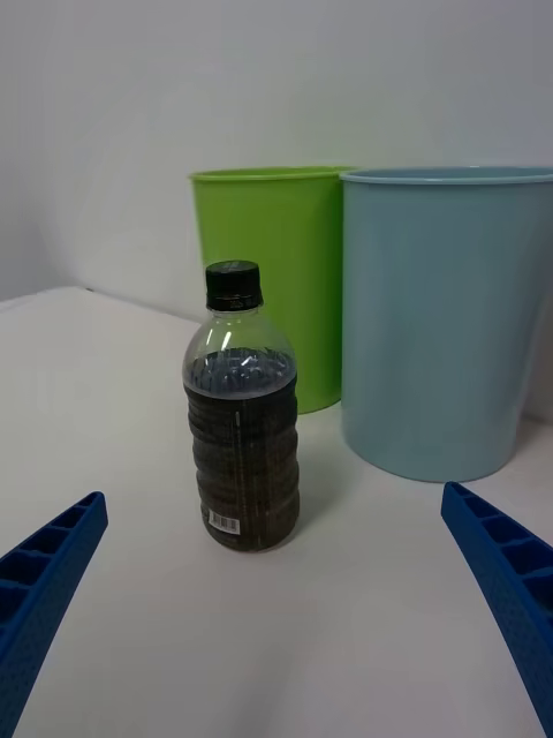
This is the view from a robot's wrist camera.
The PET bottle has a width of 6.4 centimeters.
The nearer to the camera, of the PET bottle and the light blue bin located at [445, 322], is the PET bottle.
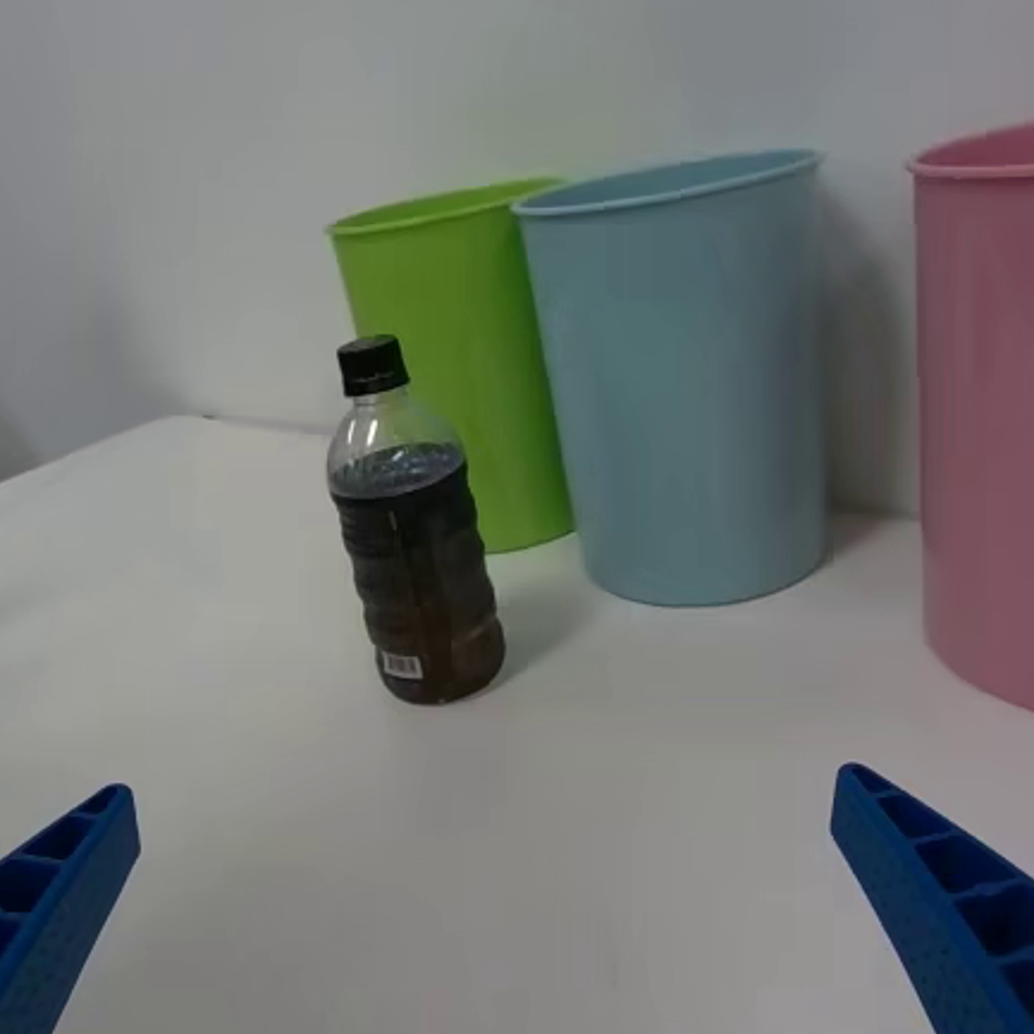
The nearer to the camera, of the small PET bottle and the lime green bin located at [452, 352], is the small PET bottle.
